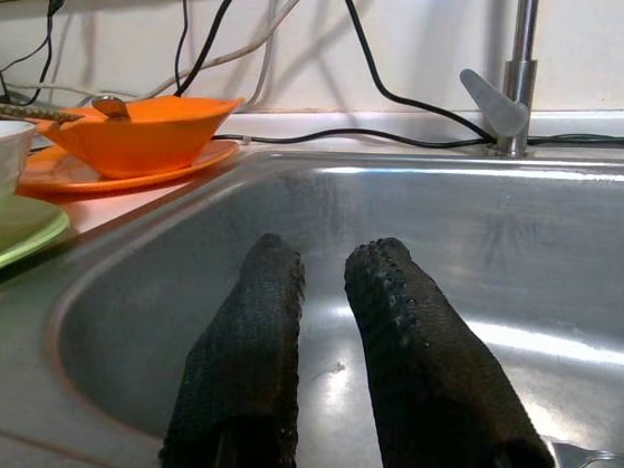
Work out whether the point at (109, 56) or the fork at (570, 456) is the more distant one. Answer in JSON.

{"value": "point at (109, 56)"}

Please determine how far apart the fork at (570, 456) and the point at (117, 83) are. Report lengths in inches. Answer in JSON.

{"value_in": 26.3}

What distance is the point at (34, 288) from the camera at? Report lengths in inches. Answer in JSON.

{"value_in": 8.4}

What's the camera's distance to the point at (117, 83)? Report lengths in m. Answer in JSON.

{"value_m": 0.620}

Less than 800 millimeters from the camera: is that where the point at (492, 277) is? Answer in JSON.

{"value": true}

